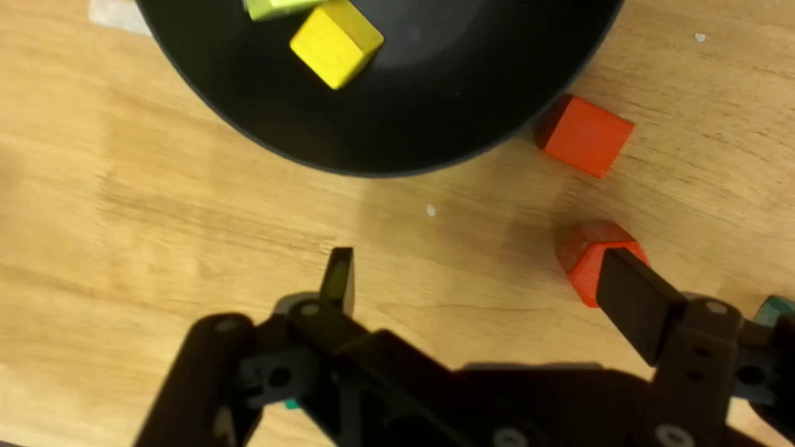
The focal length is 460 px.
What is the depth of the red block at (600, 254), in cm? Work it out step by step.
Physical size ≈ 3.6 cm
Edge pixels: (570, 281), (626, 232)
Apparent size = √((626 − 570)² + (281 − 232)²) = 74 px
Distance from the camera = focal length × physical size ÷ apparent size = 460 × 3.6 ÷ 74 = 22.4 cm
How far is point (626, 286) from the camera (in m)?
0.14
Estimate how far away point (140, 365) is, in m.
0.29
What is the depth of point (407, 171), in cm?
16.9
